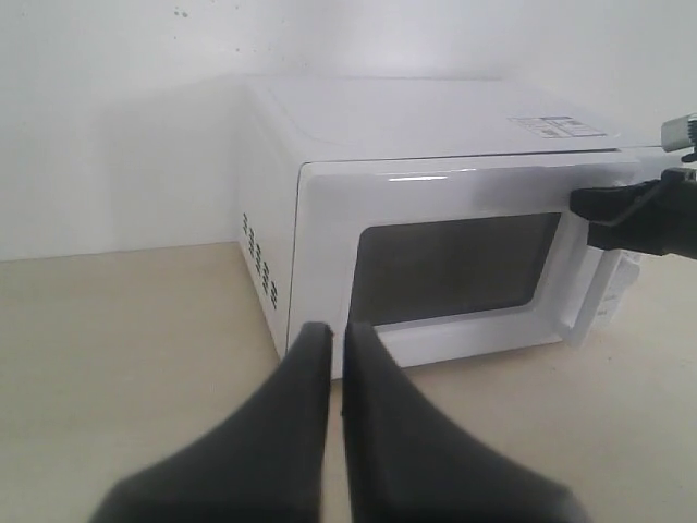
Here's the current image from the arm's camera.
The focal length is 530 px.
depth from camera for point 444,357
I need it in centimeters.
62.3
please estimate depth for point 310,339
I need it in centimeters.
10.7
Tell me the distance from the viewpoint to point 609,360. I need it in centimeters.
65.8
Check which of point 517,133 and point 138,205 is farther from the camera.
point 138,205
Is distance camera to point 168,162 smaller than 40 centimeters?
no
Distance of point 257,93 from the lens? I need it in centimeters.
63.2
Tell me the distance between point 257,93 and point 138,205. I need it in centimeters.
23.4
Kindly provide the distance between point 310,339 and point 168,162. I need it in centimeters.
65.1
